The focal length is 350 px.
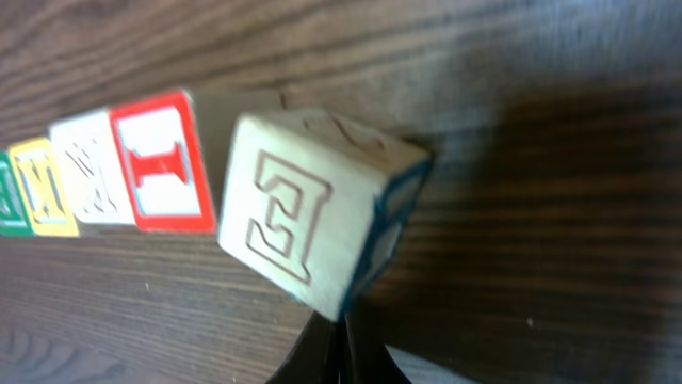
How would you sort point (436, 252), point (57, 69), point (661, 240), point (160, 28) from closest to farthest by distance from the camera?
point (661, 240) → point (436, 252) → point (160, 28) → point (57, 69)

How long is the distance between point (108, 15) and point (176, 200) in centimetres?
8.8

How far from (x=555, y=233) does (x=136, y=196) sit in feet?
0.31

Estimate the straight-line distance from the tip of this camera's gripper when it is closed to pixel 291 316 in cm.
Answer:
2.2

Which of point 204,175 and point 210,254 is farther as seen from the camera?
point 210,254

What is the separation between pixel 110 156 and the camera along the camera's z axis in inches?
3.32

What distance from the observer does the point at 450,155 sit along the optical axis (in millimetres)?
76

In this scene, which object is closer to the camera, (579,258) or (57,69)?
(579,258)

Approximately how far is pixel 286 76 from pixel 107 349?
0.584 ft

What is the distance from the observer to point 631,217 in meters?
0.06

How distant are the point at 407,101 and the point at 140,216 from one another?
0.228 feet

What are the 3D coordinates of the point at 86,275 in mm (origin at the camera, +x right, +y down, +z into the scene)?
(-125, 43, 171)

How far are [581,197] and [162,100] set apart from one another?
0.282 ft

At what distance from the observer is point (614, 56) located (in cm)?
6.0

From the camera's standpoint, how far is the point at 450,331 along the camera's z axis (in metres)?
0.09

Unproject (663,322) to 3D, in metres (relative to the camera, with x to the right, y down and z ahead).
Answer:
(0.062, 0.025, 0.065)

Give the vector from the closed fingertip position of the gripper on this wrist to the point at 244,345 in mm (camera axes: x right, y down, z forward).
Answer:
(-34, 21, 30)

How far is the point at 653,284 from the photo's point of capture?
0.211 feet

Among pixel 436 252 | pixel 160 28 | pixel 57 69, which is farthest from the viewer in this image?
pixel 57 69

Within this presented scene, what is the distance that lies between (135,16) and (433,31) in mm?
99

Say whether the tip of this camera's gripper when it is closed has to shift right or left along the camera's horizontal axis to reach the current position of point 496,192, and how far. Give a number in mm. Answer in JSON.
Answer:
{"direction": "right", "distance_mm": 34}

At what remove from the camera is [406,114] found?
79mm

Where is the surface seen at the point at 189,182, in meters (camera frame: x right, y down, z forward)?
(-0.031, -0.002, 0.073)

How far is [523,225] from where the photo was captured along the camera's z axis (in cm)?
7.2

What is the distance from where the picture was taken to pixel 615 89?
0.06m

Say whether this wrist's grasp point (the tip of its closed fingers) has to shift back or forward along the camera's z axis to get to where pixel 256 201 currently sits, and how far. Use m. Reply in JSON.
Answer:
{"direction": "back", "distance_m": 0.030}

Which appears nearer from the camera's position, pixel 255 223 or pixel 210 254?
pixel 255 223
